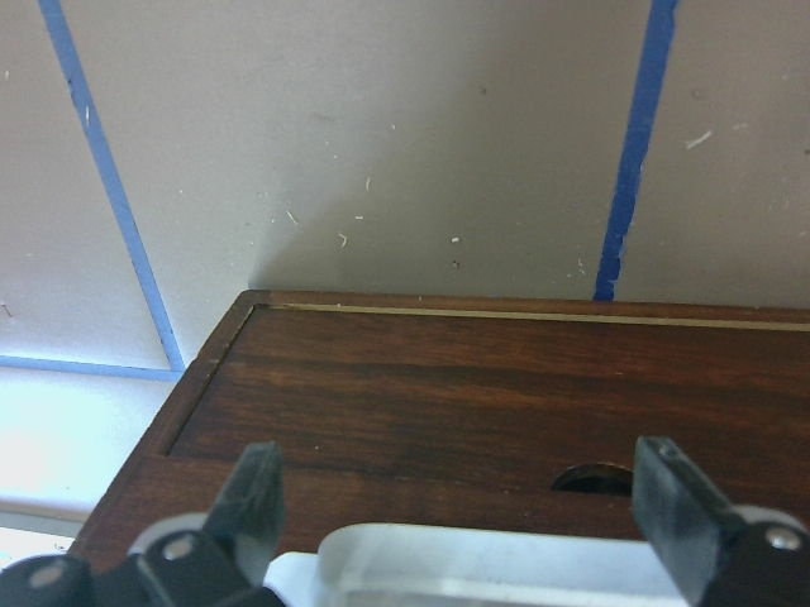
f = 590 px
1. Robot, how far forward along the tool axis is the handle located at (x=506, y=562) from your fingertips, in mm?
approx. 6 mm
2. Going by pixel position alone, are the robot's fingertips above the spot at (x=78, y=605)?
yes
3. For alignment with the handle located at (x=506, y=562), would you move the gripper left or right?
right
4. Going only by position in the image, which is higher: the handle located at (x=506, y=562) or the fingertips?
the fingertips
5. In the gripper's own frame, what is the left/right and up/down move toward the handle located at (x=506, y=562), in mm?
right 15 mm; down 39 mm
